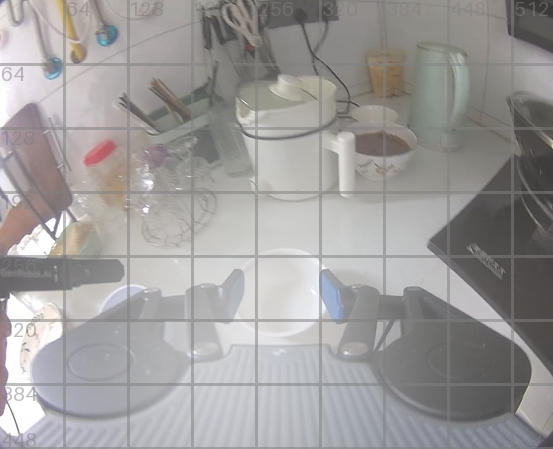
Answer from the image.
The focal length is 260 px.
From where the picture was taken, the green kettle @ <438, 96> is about 41.3 cm away.
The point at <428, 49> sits 37.1 cm from the camera.
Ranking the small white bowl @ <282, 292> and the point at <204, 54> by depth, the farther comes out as the point at <204, 54>.
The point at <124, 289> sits 28.9 cm from the camera.
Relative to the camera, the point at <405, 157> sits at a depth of 38.4 cm.
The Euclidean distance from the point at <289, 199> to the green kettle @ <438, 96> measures 37.9 cm.
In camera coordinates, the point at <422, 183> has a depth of 42.1 cm.
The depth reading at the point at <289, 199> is 44.4 cm.
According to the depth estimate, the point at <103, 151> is 45.6 cm from the camera.
